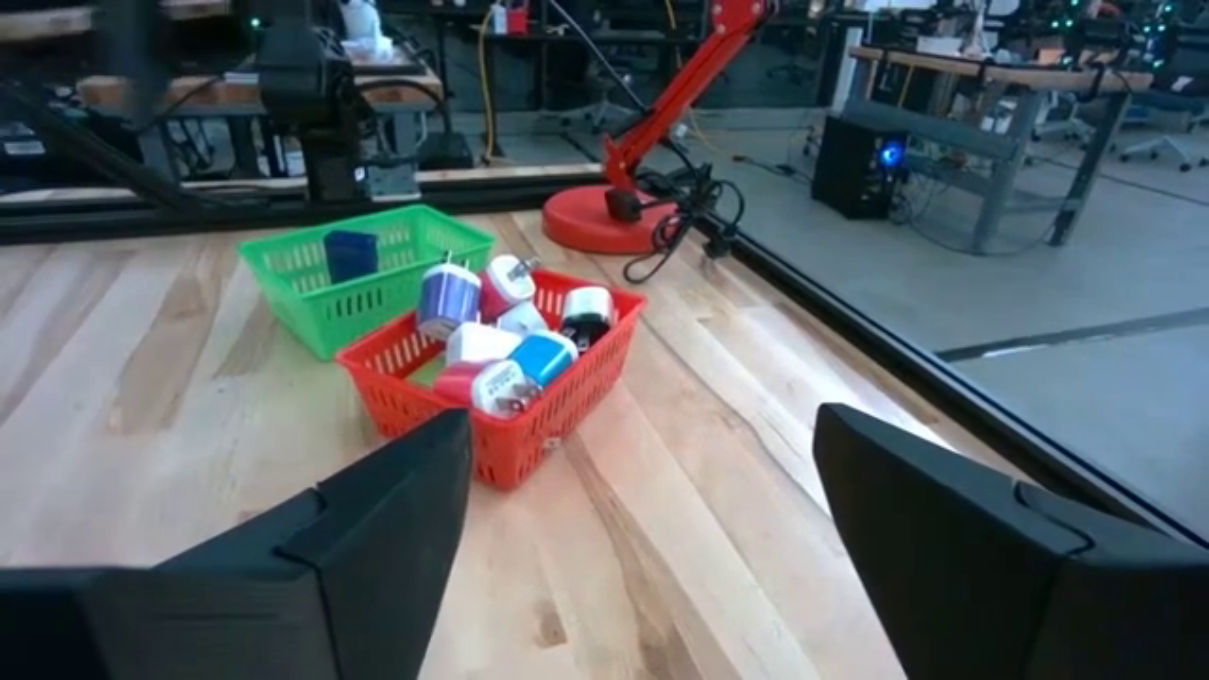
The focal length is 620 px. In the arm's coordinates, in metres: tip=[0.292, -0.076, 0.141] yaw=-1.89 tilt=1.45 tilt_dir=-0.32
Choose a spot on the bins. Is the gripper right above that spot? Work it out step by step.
Bins: pixel (510, 446)
Spot straight below the gripper: below the picture
Error right in the picture ≈ -0.053 m
Error up in the picture ≈ 0.141 m
Picture right, in the arm's axes = (cos(yaw), sin(yaw)) = (cos(-1.89), sin(-1.89)) = (-0.314, -0.949)
Picture up, in the arm's axes = (-sin(yaw), cos(yaw)) = (0.949, -0.314)
Move = error right × picture right + error up × picture up = -0.053 × (-0.314, -0.949) + 0.141 × (0.949, -0.314) = (0.150, 0.006) m
Target = tip + move = (0.292, -0.076) + (0.150, 0.006) = (0.442, -0.070) m
Length of the move = √(0.150² + 0.006²) = 0.150 m
Lined up (within 0.02 m)? 0.150 ≥ 0.02, so no
